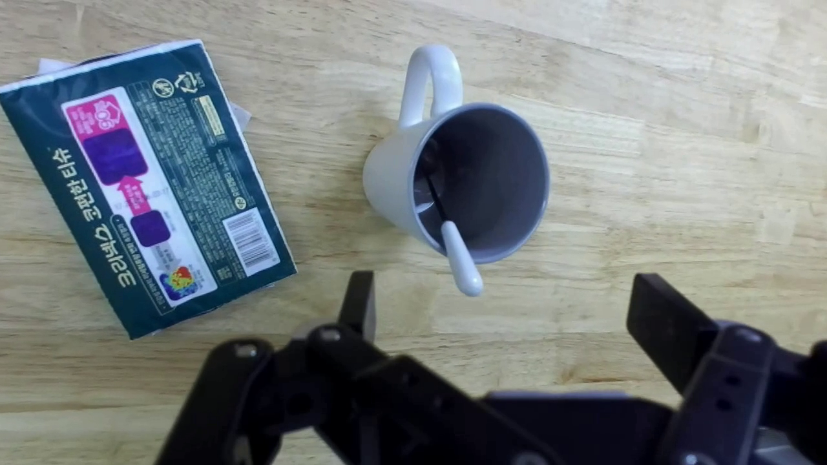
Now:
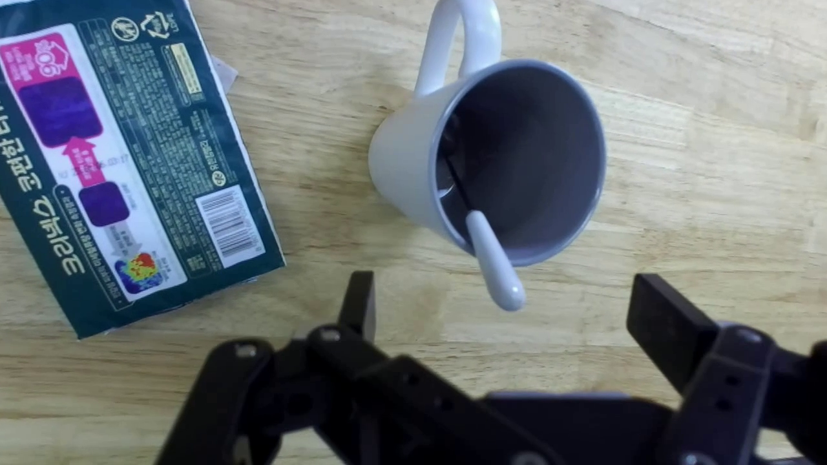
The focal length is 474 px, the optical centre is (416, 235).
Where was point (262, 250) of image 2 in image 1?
[278, 261]
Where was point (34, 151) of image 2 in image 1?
[95, 188]
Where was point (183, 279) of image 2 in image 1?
[214, 287]
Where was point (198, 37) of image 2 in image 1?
[220, 90]
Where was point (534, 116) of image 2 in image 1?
[495, 142]
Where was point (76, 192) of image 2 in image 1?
[128, 220]
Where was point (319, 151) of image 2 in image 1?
[321, 175]
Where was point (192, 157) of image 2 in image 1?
[218, 187]
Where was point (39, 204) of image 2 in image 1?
[99, 231]
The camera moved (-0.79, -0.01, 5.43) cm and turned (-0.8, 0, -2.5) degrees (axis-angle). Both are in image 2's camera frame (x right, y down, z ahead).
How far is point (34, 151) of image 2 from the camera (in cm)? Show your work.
Match in image 1: (95, 188)
Lens distortion: small
With the camera's turn undone = (95, 188) rotated by (0.8, 0, 2.5) degrees = (97, 167)
Shift in x = 97 − 34 = 63 px
Pixels from centre = 97 − 416 = -319 px
Depth = (focal length × move right − pixels from centre × move ahead) ÷ shift = (474 × (-0.79) − (-319) × 5.43) ÷ 63 = (-374.46 − (-1732.17)) ÷ 63 = 1357.71 ÷ 63 = 21.6 cm
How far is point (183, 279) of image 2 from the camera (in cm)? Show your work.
Match in image 1: (214, 287)
Lens distortion: small
With the camera's turn undone = (214, 287) rotated by (0.8, 0, 2.5) degrees = (212, 271)
Shift in x = 212 − 183 = 29 px
Pixels from centre = 212 − 416 = -204 px
Depth = (focal length × move right − pixels from centre × move ahead) ÷ shift = (474 × (-0.79) − (-204) × 5.43) ÷ 29 = (-374.46 − (-1107.72)) ÷ 29 = 733.26 ÷ 29 = 25.3 cm
